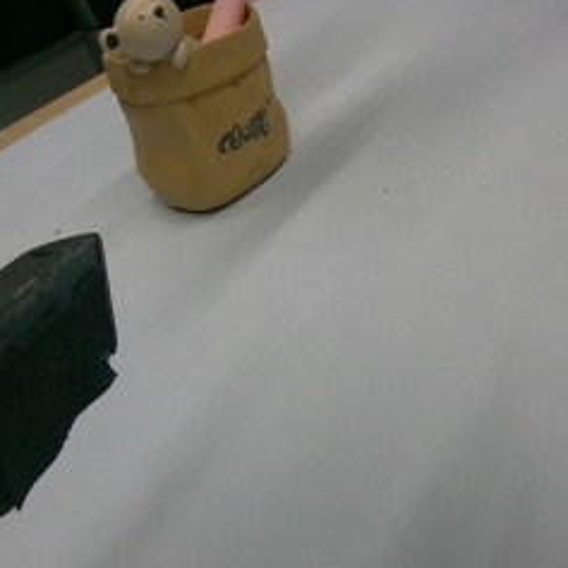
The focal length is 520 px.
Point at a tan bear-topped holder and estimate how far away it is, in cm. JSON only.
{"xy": [204, 109], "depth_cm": 23.7}
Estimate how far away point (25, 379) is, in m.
0.073
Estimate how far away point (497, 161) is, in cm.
25.3
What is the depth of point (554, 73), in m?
0.307
